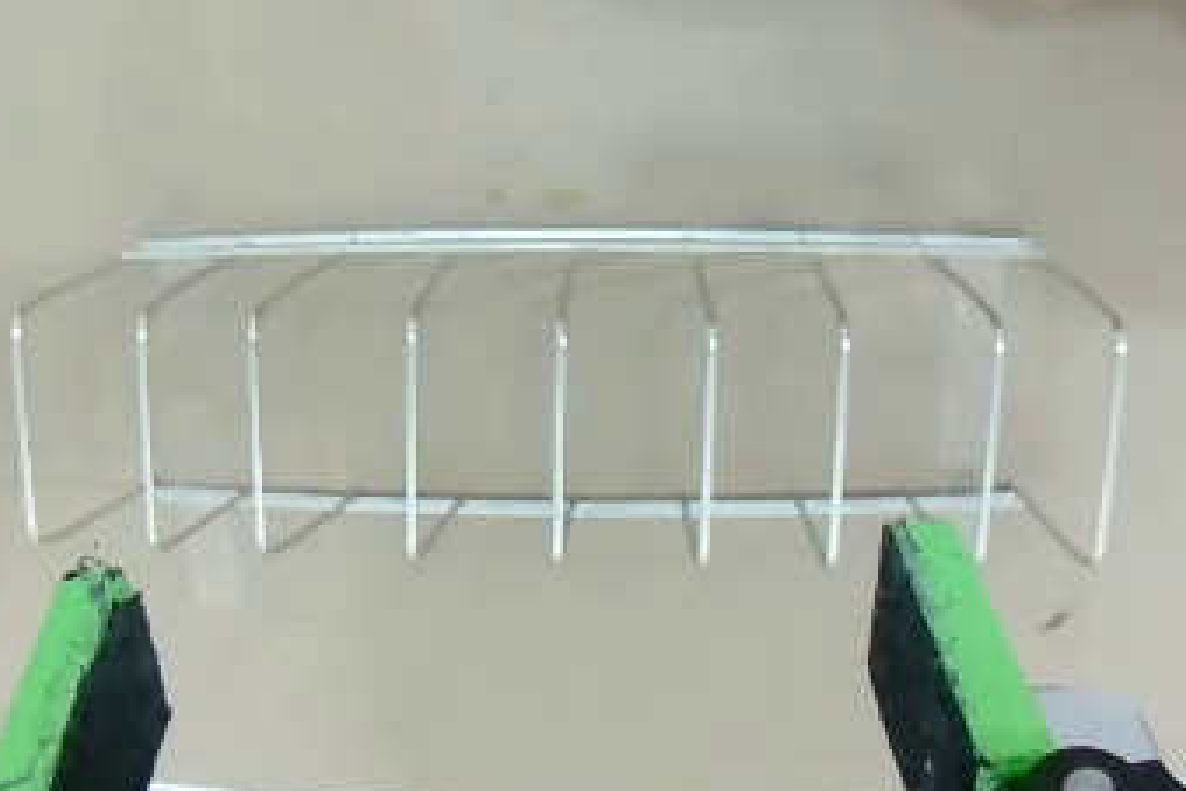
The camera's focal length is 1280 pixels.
In this image, is the rack located at (718, 386) narrower than 6 centimetres? (yes/no)
Answer:
no
